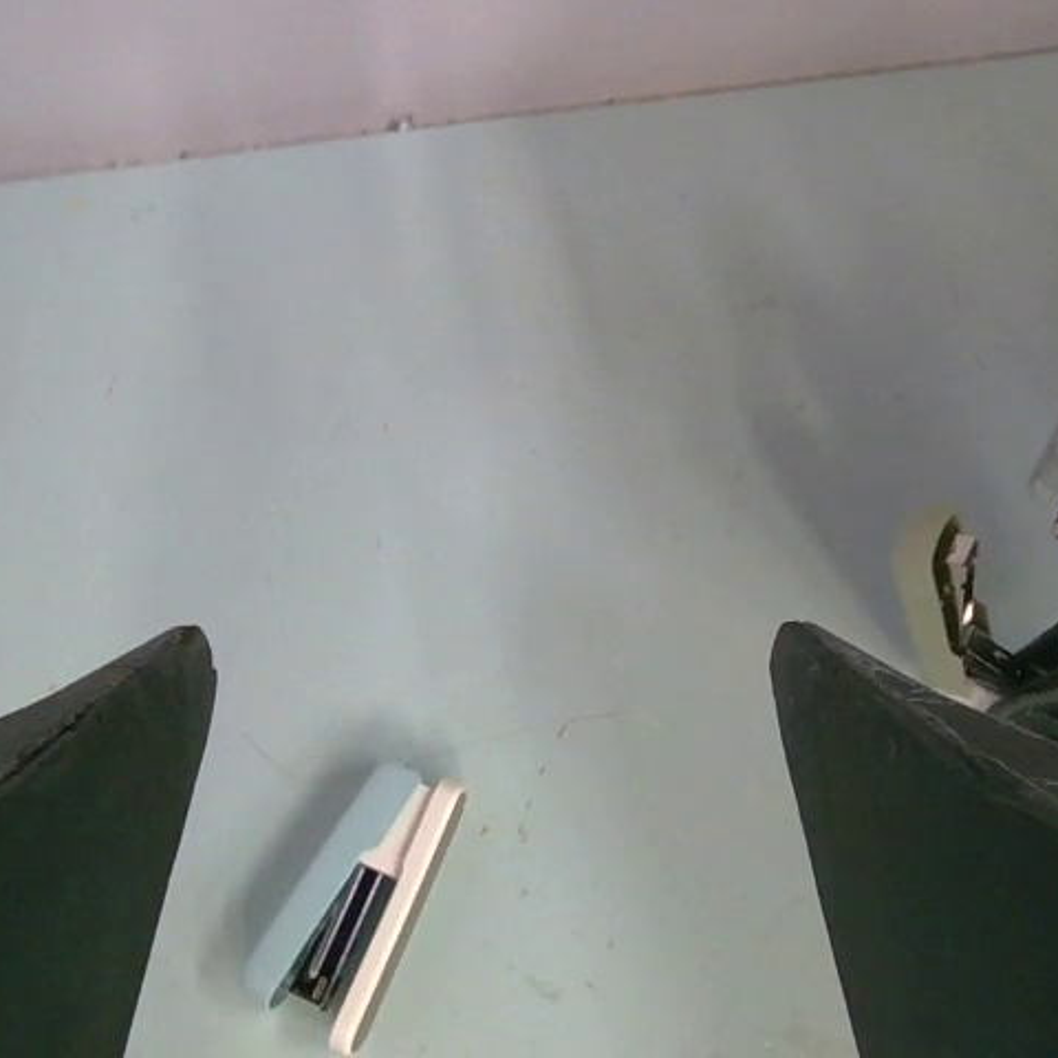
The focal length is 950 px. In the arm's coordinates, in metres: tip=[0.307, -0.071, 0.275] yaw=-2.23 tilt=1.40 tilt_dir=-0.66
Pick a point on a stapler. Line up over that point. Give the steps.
Stapler: pixel (327, 953)
Going straight down, the gripper lands at: (513, 900)
Offset right in the picture ≈ -0.068 m
Offset up in the picture ≈ -0.023 m
Picture right, in the arm's axes = (cos(yaw), sin(yaw)) = (cos(-2.23), sin(-2.23)) = (-0.612, -0.790)
Picture up, in the arm's axes = (-sin(yaw), cos(yaw)) = (0.790, -0.612)
Move = offset right × picture right + offset up × picture up = -0.068 × (-0.612, -0.790) + (-0.023) × (0.790, -0.612) = (0.023, 0.068) m
Target = tip + move = (0.307, -0.071) + (0.023, 0.068) = (0.330, -0.003) m
Distance to move = √(0.023² + 0.068²) = 0.072 m
Already lined up (within 0.02 m)? 0.072 ≥ 0.02, so no
